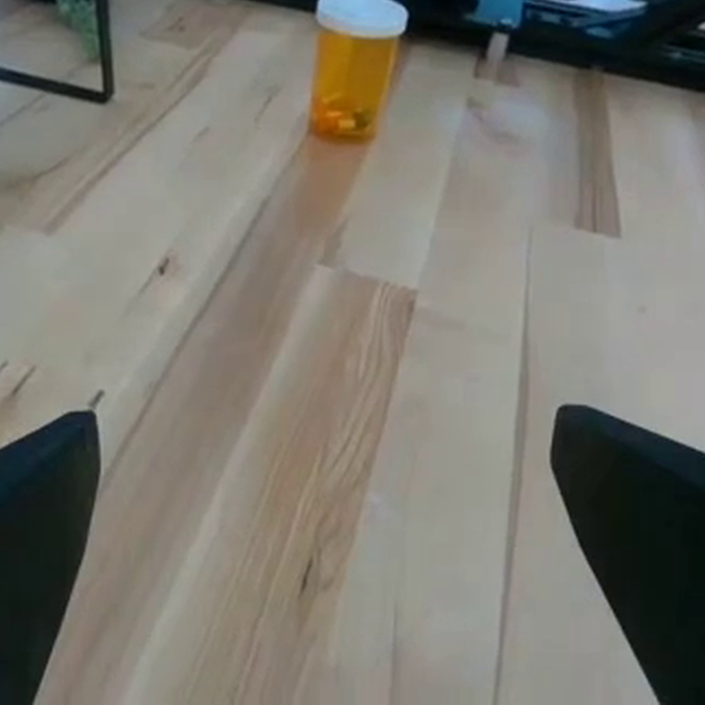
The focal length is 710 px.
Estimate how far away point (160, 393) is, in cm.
24.4
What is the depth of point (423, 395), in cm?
25.4
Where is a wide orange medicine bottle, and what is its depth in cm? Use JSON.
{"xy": [364, 18], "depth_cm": 34.7}
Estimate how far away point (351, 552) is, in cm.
20.6
